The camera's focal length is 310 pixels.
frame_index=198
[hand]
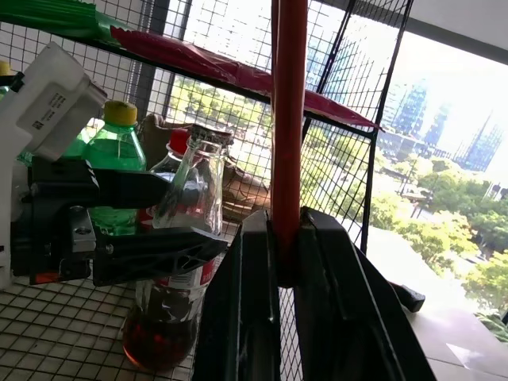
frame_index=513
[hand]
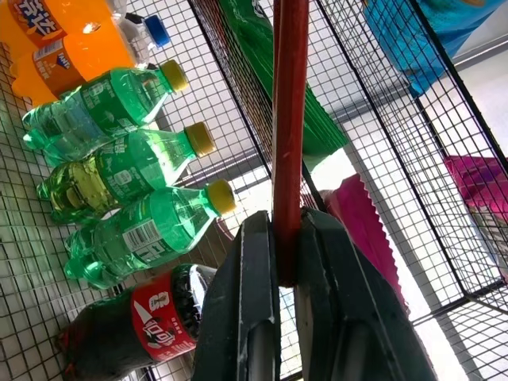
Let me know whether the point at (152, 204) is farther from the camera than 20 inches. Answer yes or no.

no

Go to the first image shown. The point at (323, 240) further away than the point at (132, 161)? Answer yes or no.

no

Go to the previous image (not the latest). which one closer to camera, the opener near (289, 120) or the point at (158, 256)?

Looks like the opener near (289, 120).

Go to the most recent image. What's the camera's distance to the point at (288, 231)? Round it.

Looks like 3 inches.

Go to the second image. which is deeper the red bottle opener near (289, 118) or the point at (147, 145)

The point at (147, 145) is deeper.

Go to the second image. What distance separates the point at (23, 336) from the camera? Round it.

Depth: 8 inches.

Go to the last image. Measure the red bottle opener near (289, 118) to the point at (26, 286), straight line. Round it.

approx 9 inches

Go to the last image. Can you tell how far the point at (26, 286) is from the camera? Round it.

9 inches, roughly.

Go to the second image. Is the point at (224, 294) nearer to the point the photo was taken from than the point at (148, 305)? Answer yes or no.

yes

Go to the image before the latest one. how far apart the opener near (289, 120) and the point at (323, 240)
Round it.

1 inch

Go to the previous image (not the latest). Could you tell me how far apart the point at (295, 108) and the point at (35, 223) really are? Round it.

The distance is about 5 inches.

